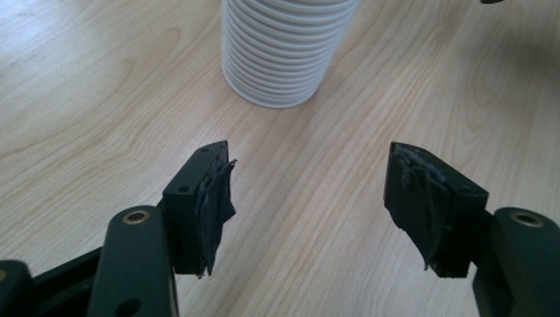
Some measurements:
- pixel [148, 31] depth from viewpoint: 20.3cm.
- dist pixel [60, 124] to pixel [122, 206]: 6.3cm.
- closest to lens, pixel [168, 23] or pixel [313, 172]: Pixel [313, 172].
- pixel [147, 98] observed depth: 18.0cm.
